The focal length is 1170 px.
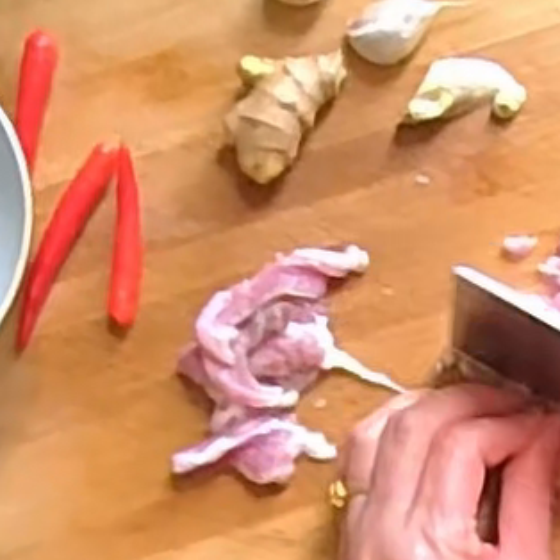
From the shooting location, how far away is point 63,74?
47.6 cm

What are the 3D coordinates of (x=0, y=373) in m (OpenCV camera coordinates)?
(-0.110, 0.037, 0.477)

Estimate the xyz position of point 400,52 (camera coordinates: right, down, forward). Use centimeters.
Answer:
(4.6, -8.6, 44.4)

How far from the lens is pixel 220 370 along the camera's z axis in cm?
43.9

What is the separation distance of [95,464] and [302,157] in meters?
0.145

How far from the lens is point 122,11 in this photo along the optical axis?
478mm

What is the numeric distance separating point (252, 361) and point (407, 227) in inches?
3.07

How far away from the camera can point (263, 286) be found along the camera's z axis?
447mm

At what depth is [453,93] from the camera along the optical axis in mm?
440

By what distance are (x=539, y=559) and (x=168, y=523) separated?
0.145 metres

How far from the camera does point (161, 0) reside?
47.3 cm

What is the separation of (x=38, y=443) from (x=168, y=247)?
0.094 m

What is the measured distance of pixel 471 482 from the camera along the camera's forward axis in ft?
1.278

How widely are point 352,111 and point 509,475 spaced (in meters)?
0.151

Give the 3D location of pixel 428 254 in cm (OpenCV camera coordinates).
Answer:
(5.7, -1.0, 44.6)

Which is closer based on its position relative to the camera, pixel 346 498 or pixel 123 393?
pixel 346 498

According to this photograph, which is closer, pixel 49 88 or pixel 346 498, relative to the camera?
pixel 346 498

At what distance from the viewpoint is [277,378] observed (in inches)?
17.53

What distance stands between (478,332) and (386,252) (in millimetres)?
47

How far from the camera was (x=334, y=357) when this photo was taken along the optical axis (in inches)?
17.61
